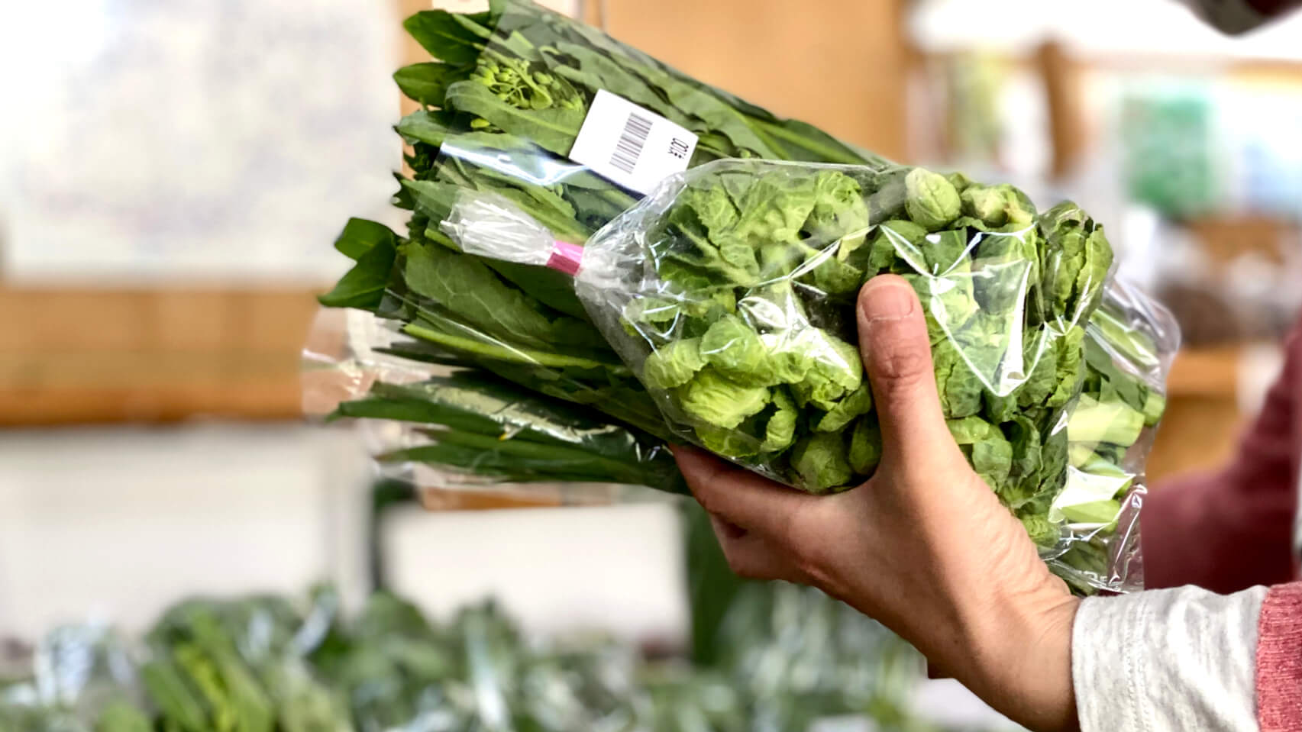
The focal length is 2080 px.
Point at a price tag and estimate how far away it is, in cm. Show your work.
Pixel: (631, 143)
Edges: (579, 128), (687, 162)
Size in the image = √((687 − 579)² + (162 − 128)²) = 113 px
Actual size ≈ 4.0 cm
Distance from the camera = focal length × actual size / size in the image = 2080 × 4.0 / 113 = 73.6 cm
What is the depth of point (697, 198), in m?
0.685
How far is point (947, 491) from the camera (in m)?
0.690
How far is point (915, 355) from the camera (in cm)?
67.1
